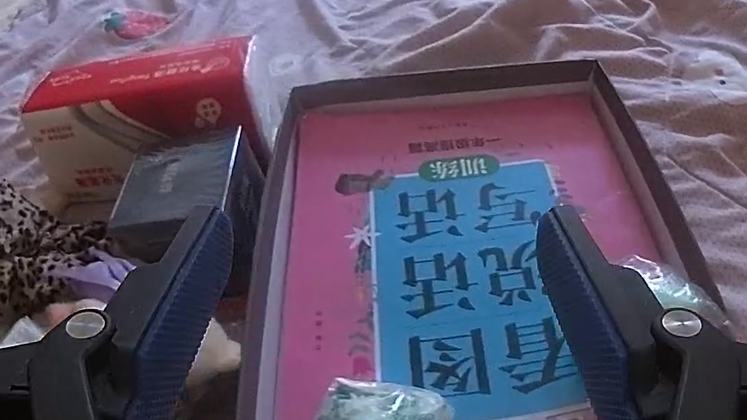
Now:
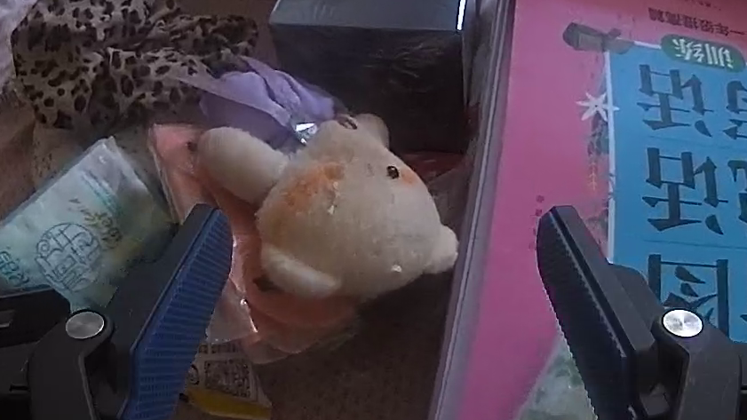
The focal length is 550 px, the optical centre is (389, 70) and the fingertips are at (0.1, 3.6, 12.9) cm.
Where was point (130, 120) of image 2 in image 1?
[39, 303]
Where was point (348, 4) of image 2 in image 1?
[155, 205]
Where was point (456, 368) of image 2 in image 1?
out of view
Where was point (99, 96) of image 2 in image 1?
[15, 290]
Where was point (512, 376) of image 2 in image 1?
out of view
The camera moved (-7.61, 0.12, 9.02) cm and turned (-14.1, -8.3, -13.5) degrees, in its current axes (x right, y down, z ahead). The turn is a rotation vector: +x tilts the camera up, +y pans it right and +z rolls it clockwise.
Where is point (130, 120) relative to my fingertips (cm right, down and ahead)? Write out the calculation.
Same point in image 1: (39, 303)
Lens distortion: too large to triangulate
Depth by eye ~ 21.8 cm
Right of the camera ~ -11.2 cm
Down from the camera ~ 2.2 cm
Offset = (right, down, depth) - fingertips = (-11.2, 2.2, 21.8) - (0.1, 3.6, 12.9) = (-11.3, -1.4, 8.9) cm
If I closed now, would that point be between the fingertips? no
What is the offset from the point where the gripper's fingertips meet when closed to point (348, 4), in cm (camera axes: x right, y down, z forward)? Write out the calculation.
Same point in image 1: (155, 205)
Lens distortion: too large to triangulate
Depth by eye ~ 20.4 cm
Right of the camera = (x - centre x) * depth / focal length = (348 - 389) * 20.4 / 550 = -1.5 cm
Down from the camera = (y - centre y) * depth / focal length = (4 - 70) * 20.4 / 550 = -2.4 cm
Offset = (right, down, depth) - fingertips = (-1.5, -2.4, 20.4) - (0.1, 3.6, 12.9) = (-1.6, -6.0, 7.5) cm
If I closed now, would that point be between the fingertips? no
